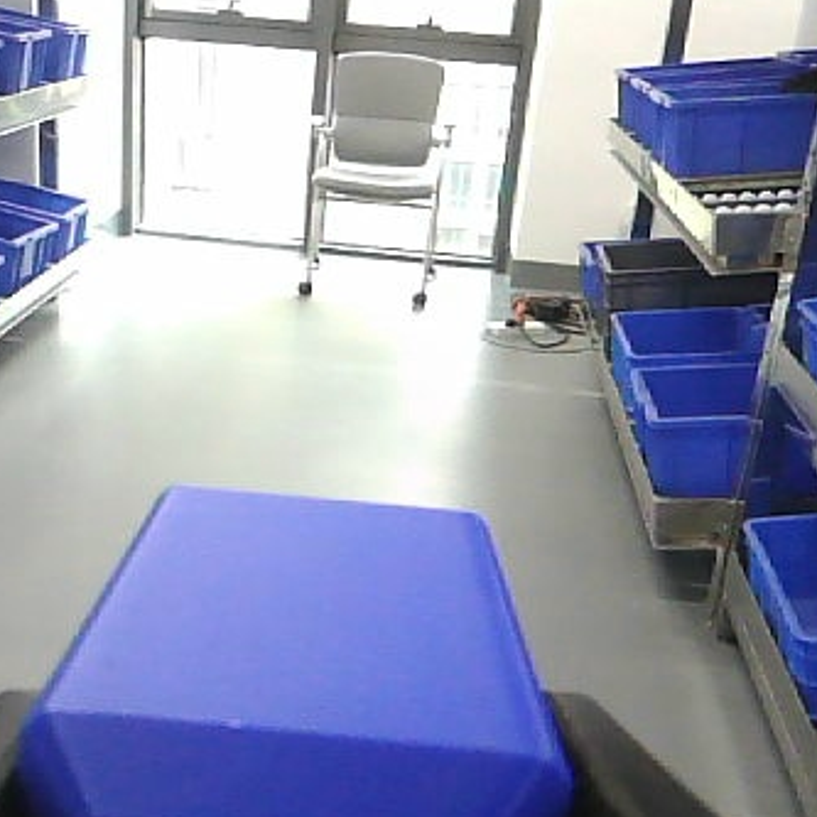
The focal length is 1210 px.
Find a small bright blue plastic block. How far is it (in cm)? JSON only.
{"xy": [300, 715], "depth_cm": 9.7}
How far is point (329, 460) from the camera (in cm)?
305.3
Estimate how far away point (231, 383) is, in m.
3.560
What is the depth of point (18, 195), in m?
3.966
